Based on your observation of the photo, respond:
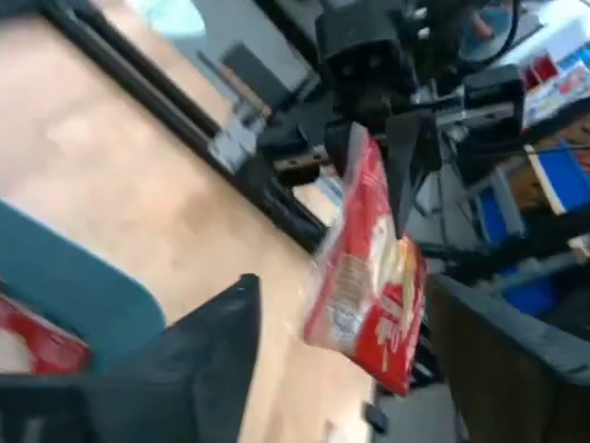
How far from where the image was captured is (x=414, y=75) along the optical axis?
0.877ft

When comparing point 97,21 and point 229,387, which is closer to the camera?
point 229,387

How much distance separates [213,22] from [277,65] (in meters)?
0.541

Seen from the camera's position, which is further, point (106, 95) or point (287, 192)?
point (287, 192)

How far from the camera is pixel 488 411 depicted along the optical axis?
0.240 feet

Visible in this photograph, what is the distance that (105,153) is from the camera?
0.508m

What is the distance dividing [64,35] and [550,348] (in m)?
0.666

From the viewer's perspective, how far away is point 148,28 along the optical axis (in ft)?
2.246

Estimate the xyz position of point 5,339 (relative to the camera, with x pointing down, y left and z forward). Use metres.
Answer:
(0.089, 0.220, 0.306)

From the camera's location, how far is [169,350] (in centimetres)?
6.5

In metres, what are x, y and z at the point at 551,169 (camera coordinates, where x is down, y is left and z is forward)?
(-0.397, -1.948, 2.951)

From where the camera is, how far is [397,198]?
0.774ft

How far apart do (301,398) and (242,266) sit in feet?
0.652

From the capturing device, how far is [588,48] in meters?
4.162

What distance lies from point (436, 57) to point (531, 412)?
0.292 meters

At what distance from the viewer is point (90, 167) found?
48.2 centimetres

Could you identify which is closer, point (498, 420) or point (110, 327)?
point (498, 420)
